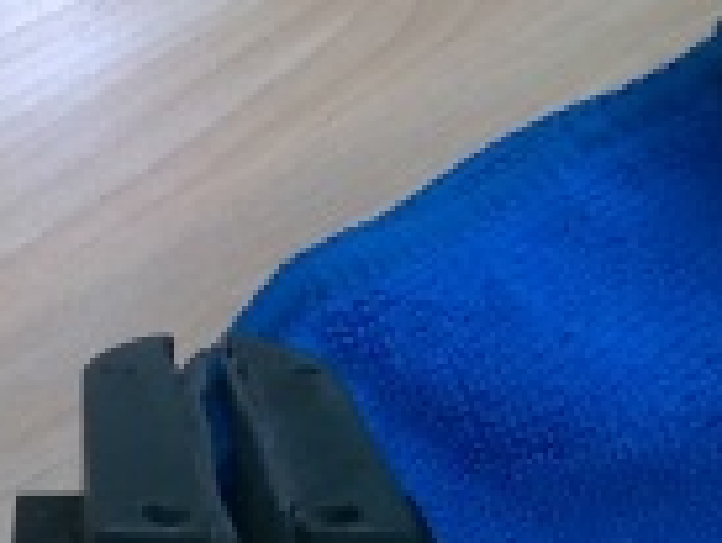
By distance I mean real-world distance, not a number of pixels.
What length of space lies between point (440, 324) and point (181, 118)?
0.659 feet

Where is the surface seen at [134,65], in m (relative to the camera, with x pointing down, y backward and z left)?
(-0.057, -0.318, 0.063)

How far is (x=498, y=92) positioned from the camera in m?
0.343

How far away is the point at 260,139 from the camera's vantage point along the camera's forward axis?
31.0 centimetres

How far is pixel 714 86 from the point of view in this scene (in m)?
0.157

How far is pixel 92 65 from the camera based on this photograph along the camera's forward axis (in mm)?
315

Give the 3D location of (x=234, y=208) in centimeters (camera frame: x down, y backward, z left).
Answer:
(-1.6, -29.2, 3.2)

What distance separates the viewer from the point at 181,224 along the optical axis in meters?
0.285

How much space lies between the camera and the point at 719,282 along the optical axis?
15.6 cm

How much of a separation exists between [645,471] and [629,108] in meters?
0.047

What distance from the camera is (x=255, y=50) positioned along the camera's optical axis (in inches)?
13.12

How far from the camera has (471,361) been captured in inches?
4.64

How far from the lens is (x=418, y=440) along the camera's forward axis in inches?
4.55

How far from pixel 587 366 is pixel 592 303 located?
0.56 inches

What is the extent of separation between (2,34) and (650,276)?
22.3cm

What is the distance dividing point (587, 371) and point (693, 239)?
0.110ft

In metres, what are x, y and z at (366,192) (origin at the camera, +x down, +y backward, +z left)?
(-0.020, -0.306, 0.000)
